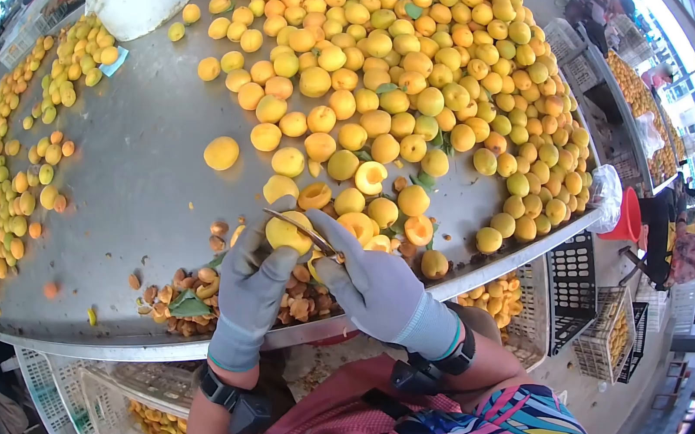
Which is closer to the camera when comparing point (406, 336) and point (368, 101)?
point (406, 336)

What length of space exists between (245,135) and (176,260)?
0.225 metres

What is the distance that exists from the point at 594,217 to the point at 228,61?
0.854 metres

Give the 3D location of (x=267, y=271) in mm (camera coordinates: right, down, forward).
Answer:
(-70, 48, 224)

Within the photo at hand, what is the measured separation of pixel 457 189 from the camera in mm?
434

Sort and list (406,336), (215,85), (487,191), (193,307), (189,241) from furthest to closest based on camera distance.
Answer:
(487,191) → (215,85) → (189,241) → (193,307) → (406,336)

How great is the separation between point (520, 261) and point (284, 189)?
1.291ft

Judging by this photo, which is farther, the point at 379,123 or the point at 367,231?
the point at 379,123

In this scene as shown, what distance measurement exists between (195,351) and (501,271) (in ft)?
1.525

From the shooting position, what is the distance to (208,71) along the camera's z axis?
36.5 cm

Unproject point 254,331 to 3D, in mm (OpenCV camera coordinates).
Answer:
(-87, 108, 226)

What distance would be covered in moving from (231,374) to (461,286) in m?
0.318

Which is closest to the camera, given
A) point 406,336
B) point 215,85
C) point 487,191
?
point 406,336

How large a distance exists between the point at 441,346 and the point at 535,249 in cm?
31.2

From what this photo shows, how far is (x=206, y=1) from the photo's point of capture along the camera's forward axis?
402 millimetres

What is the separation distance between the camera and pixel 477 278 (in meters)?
0.358

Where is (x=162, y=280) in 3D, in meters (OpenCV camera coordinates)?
(-0.283, 0.098, 0.329)

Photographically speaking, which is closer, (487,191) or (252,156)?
(252,156)

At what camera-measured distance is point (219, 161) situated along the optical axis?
34.3 centimetres

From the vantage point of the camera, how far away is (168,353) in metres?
0.273

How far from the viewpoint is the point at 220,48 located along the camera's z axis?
1.315 ft

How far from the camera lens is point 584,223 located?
435 mm

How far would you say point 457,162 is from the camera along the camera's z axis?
1.465ft
